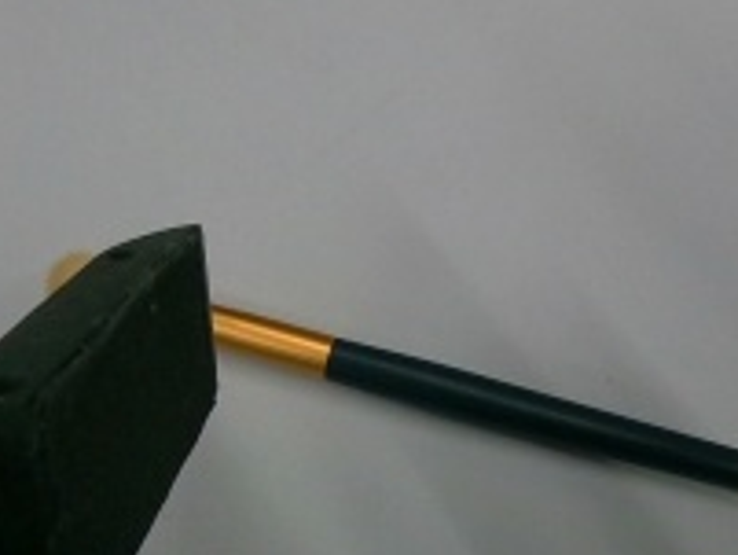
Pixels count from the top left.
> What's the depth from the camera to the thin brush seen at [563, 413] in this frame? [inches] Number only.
5.2
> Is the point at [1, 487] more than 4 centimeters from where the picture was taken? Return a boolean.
true
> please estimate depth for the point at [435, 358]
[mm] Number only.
141
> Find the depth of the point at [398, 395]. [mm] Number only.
138
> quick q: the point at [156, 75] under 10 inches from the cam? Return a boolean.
true
